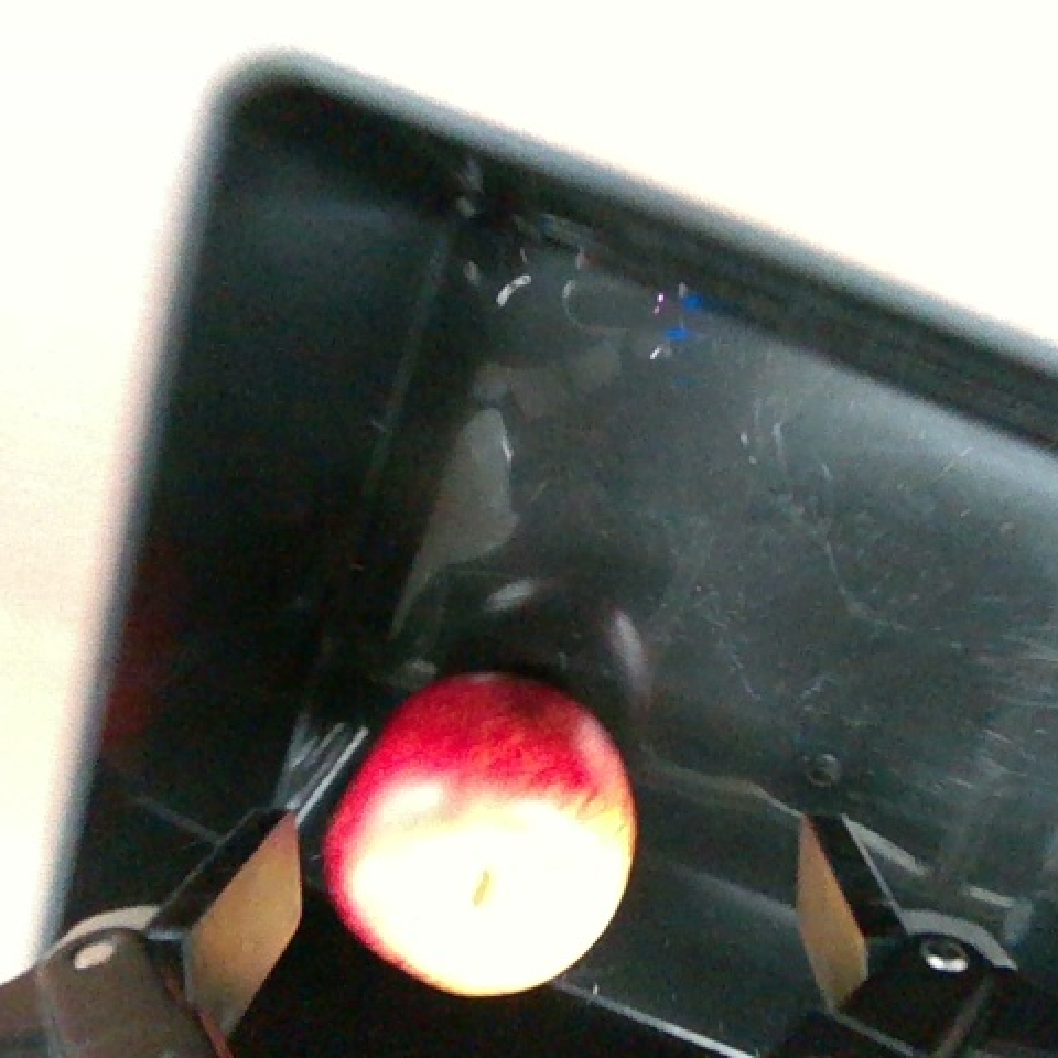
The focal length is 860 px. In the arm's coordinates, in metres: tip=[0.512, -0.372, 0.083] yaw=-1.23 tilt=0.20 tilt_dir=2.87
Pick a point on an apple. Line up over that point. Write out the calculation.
Apple: pixel (479, 838)
Where the gripper would land: (577, 762)
Offset right in the picture: about -0.019 m
Offset up in the picture: about -0.009 m
Picture right, in the arm's axes = (cos(yaw), sin(yaw)) = (cos(-1.23), sin(-1.23)) = (0.334, -0.942)
Picture up, in the arm's axes = (-sin(yaw), cos(yaw)) = (0.942, 0.334)
Move = offset right * picture right + offset up * picture up = -0.019 * (0.334, -0.942) + (-0.009) * (0.942, 0.334) = (-0.015, 0.015) m
Target = tip + move = (0.512, -0.372) + (-0.015, 0.015) = (0.497, -0.357) m
Distance to move = sqrt((-0.015)^2 + 0.015^2) = 0.021 m
Lined up to begin with (within 0.02 m)? 0.021 >= 0.02, so no
